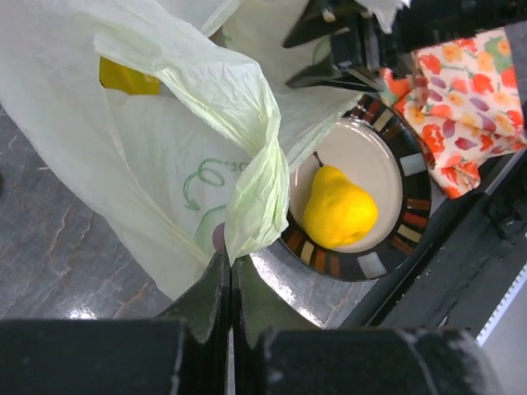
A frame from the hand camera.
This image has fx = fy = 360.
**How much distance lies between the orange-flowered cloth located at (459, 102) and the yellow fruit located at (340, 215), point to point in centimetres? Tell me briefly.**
Looks like 25.4 cm.

